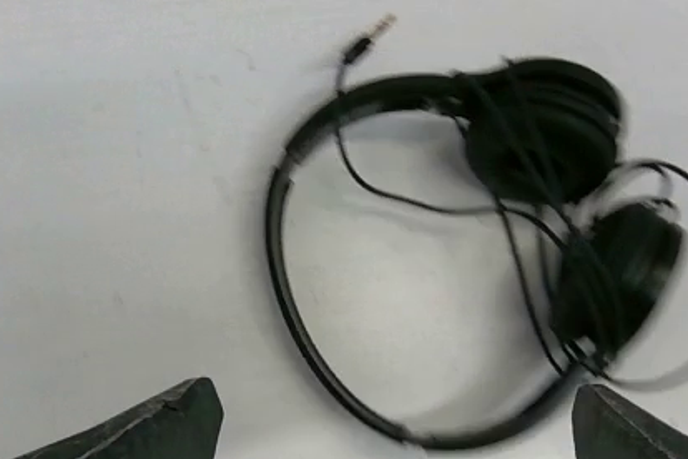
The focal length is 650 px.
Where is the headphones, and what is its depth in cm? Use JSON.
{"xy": [540, 122], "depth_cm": 27.0}
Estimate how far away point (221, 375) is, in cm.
28.0
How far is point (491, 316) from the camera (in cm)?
31.3
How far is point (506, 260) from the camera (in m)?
0.318
